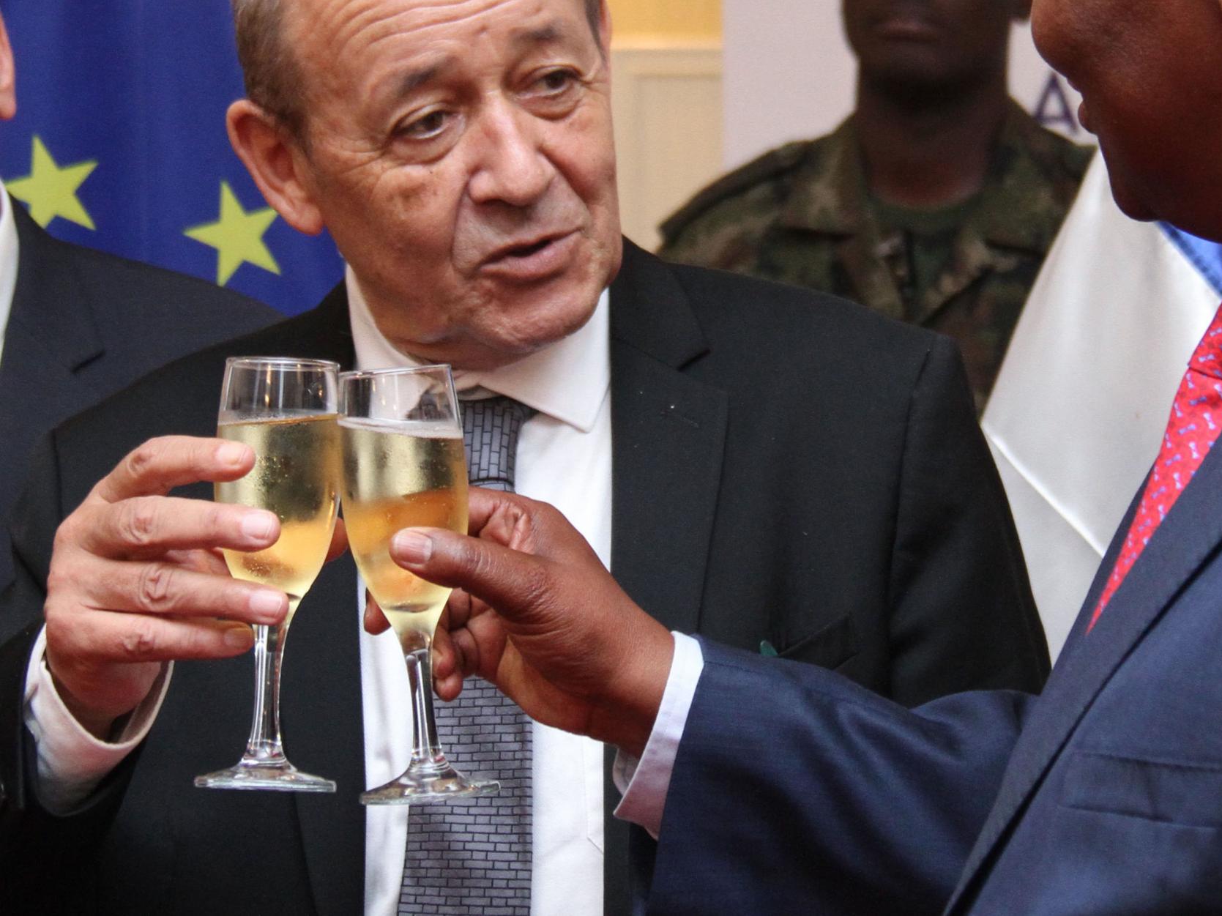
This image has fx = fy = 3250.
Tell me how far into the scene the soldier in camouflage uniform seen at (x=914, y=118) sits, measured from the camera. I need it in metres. Roughly 2.66m from the viewpoint.
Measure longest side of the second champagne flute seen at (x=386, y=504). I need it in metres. Around 0.18m, longest side.
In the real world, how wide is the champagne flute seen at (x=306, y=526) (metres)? 0.05m or so.
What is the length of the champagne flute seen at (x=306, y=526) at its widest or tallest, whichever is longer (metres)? 0.18m.
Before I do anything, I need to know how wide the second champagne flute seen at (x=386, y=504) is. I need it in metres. It measures about 0.05m.
